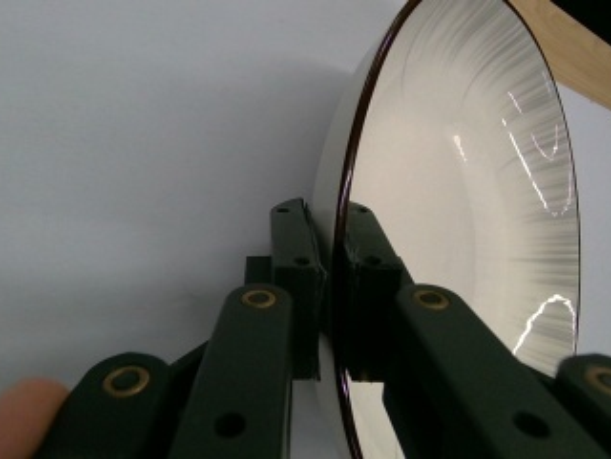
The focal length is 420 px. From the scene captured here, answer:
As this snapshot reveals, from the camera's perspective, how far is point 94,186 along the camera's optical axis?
0.360 feet

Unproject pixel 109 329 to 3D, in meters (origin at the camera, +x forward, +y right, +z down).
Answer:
(0.107, -0.052, 0.027)

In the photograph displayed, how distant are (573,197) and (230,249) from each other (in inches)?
6.72

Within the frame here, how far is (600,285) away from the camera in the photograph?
0.314m

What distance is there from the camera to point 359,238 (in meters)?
0.088

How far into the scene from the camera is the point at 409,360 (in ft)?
0.223

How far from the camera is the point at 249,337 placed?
0.063 metres

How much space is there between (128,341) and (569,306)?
196 mm

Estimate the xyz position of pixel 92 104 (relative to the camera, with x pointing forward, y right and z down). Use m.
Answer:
(0.112, -0.060, -0.035)

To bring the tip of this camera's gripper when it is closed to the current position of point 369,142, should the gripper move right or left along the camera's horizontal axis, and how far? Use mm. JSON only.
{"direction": "right", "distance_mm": 21}

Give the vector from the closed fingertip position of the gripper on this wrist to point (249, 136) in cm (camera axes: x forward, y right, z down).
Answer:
(3.0, -2.2, -3.4)

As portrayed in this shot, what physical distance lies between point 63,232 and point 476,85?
16.5 centimetres

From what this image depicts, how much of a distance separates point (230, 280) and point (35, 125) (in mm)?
69

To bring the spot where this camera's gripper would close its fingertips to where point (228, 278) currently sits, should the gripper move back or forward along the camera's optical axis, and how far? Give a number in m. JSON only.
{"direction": "forward", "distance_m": 0.019}

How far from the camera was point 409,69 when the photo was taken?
152 millimetres

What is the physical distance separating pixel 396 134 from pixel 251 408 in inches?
5.36

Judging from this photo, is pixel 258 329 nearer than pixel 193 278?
Yes

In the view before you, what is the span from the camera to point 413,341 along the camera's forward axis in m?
0.066

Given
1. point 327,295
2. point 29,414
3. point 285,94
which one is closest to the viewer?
point 29,414

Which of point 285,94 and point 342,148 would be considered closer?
point 342,148

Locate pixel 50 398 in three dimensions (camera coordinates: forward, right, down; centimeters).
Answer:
(5.2, -3.4, 2.2)

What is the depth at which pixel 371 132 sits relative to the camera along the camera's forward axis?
0.154 m

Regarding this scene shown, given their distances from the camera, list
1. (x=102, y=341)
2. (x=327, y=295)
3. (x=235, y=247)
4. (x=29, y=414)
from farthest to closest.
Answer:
(x=235, y=247) > (x=102, y=341) > (x=327, y=295) > (x=29, y=414)

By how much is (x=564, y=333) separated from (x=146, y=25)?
0.711 ft

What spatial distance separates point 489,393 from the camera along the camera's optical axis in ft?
0.179

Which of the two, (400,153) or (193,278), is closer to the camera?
(193,278)

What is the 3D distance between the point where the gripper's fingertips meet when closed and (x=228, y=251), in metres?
0.034
